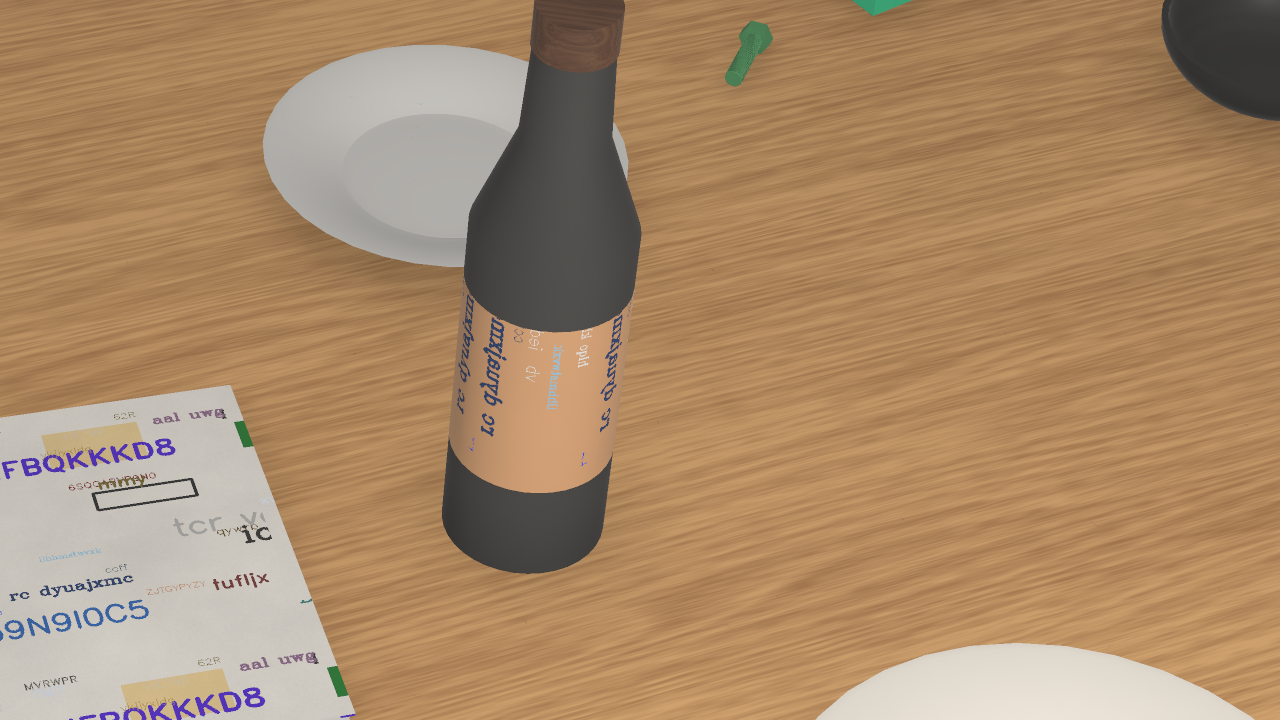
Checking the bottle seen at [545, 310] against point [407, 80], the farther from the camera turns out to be point [407, 80].
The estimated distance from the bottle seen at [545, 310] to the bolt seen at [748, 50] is thirty-six centimetres.
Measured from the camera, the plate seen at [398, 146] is one hundred forty-eight centimetres away.
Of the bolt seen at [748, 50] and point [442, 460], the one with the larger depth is the bolt seen at [748, 50].
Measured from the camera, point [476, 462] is one hundred twenty-seven centimetres away.
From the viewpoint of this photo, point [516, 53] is one hundred fifty-four centimetres away.
